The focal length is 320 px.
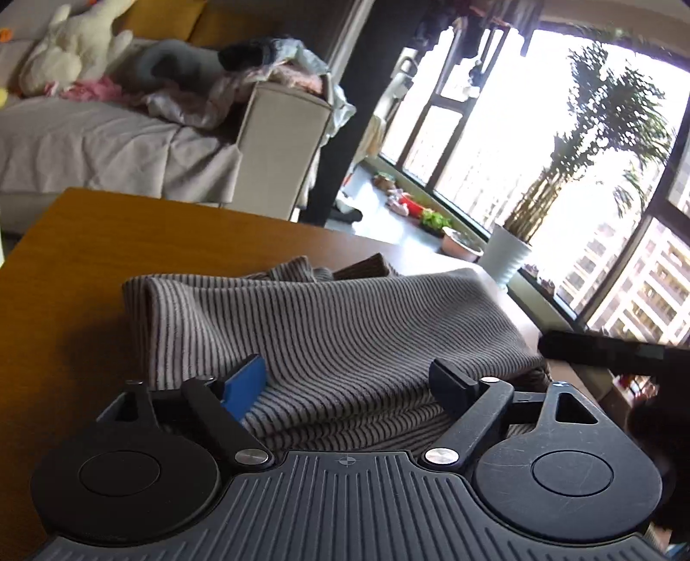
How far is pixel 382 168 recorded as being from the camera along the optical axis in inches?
143.63

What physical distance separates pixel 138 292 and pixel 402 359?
14.1 cm

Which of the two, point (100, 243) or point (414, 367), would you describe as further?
point (100, 243)

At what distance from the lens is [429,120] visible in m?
3.149

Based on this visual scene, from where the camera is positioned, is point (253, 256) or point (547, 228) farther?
point (547, 228)

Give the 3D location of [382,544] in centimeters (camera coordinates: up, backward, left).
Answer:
(-4.1, -3.9, -0.6)

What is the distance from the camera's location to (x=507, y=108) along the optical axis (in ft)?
7.238

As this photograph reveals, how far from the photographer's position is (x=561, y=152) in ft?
5.201

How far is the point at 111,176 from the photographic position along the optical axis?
0.672 metres

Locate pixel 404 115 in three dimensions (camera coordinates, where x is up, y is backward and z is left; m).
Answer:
(2.097, -3.530, -0.722)

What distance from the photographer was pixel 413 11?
41.52 inches

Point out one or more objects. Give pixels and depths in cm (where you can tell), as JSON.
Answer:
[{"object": "white potted plant", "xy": [505, 259], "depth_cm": 180.8}, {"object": "grey-and-dark striped garment", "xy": [324, 319], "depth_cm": 16.8}, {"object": "brown wooden table", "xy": [65, 276]}]

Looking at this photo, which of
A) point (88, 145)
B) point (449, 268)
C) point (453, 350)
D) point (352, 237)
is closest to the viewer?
point (453, 350)

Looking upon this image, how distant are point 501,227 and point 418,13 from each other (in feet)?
4.337

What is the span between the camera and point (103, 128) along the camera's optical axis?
62.0cm

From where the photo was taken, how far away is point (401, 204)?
104.67 inches

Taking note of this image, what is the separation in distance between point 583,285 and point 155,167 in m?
2.247

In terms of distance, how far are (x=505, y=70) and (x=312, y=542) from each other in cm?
323.3
